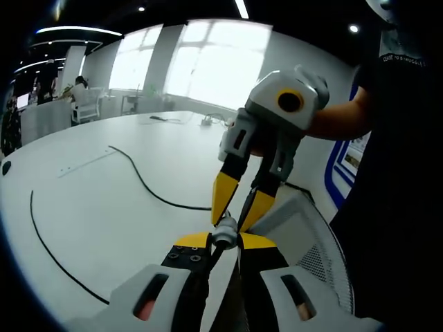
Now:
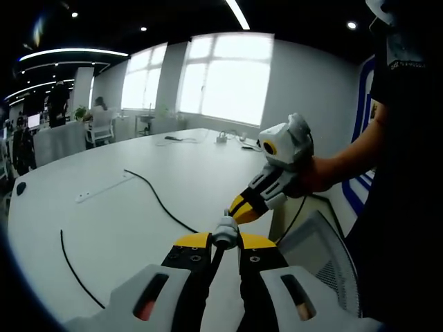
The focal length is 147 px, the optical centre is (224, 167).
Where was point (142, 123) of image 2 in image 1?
[129, 103]
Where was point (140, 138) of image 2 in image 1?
[125, 117]
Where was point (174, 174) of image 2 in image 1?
[156, 151]
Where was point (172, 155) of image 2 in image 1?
[156, 134]
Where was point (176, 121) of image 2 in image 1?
[162, 102]
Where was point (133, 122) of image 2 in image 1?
[120, 102]
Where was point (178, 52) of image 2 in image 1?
[173, 34]
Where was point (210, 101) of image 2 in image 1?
[198, 85]
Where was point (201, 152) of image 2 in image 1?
[185, 133]
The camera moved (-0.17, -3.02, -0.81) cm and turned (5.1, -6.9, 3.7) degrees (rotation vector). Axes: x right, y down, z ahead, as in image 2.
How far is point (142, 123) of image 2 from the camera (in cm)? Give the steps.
In image 1: (129, 103)
Lens distortion: too large to triangulate
Depth by eye: about 309.5 cm
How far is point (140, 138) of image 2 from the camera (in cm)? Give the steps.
In image 1: (125, 117)
Lens distortion: too large to triangulate
Depth by eye: about 115.3 cm
